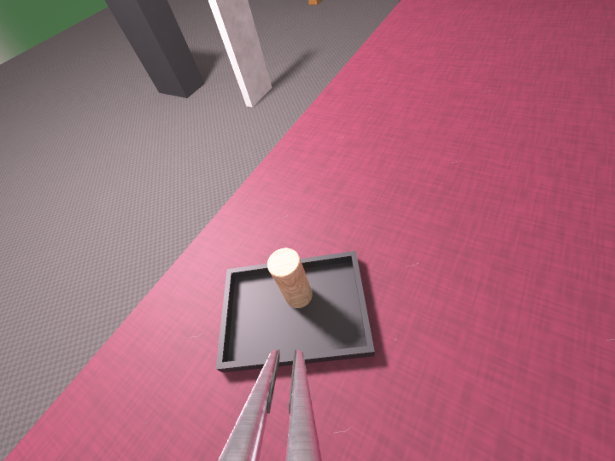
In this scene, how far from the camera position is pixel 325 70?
6.479 feet

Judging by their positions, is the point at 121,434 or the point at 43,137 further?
the point at 43,137

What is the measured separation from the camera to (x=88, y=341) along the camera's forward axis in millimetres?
1110

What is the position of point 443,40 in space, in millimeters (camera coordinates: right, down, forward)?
(333, -465, 749)

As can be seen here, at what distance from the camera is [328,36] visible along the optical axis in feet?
7.431

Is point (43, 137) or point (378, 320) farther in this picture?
point (43, 137)

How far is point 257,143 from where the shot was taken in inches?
64.37

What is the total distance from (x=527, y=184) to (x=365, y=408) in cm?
39.3

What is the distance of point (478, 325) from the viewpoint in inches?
13.90

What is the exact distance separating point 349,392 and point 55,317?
1354 millimetres

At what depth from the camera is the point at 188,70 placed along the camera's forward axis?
200.9cm

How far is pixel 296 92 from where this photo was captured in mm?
1873

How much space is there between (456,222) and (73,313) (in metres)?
1.392

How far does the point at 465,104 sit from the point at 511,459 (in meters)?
0.562

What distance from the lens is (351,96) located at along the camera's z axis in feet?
2.216

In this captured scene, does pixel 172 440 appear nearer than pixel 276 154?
Yes

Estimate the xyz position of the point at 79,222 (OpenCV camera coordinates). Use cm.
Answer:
(-111.9, -4.0, 150.6)
